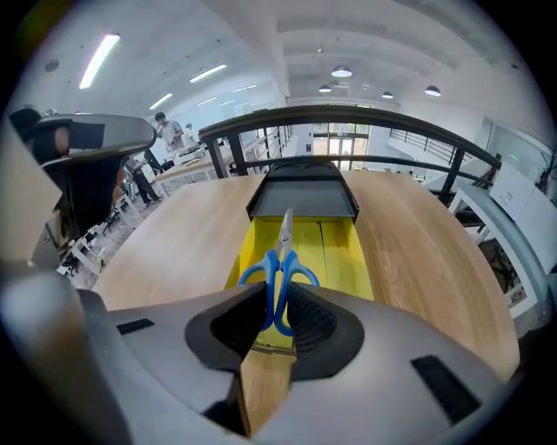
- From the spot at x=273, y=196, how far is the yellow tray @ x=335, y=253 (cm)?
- The distance is about 16.7 centimetres.
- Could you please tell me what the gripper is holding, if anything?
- A pair of blue-handled scissors
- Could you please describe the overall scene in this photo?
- A gripper is positioned over a light wooden table, holding scissors with blue handles above an open container with a yellow interior. A dark curved rail runs behind the table. The surroundings look like a bright indoor workspace with white walls, ceiling lights and a person in the background on the left.
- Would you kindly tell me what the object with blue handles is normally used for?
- Cutting things such as paper
